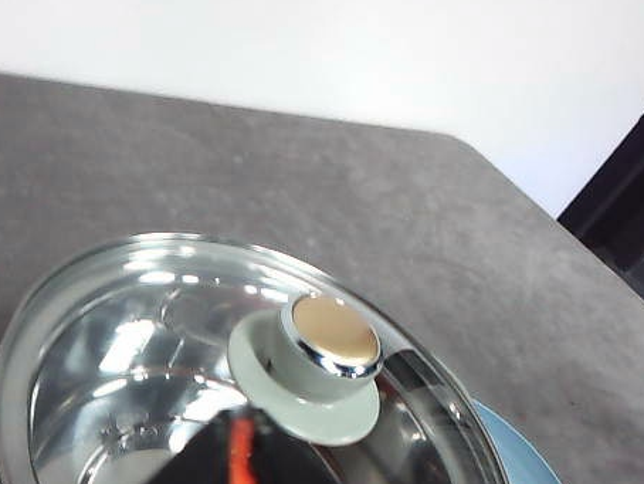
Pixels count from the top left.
Q1. How much further along its pointing direction must the tool tip go to reach the level of the lid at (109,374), in cm? No need to be exact.
A1. About 18 cm.

Q2. Which direction, left or right, aligns the end effector with the lid?
A2. From what I can see, left.

